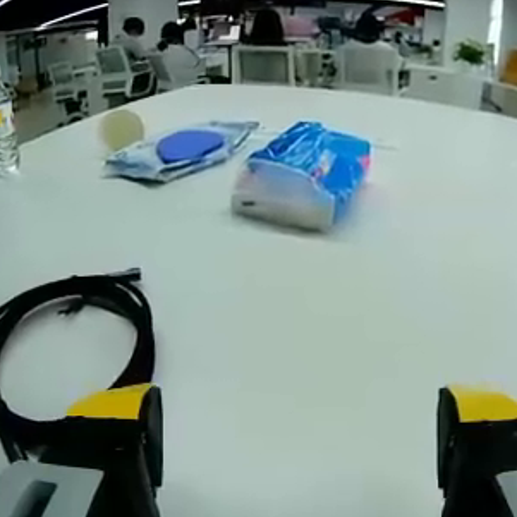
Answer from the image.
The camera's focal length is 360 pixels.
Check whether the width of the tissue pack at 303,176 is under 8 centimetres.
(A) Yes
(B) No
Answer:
B
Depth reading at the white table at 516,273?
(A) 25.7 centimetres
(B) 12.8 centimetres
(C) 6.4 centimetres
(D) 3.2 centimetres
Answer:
A
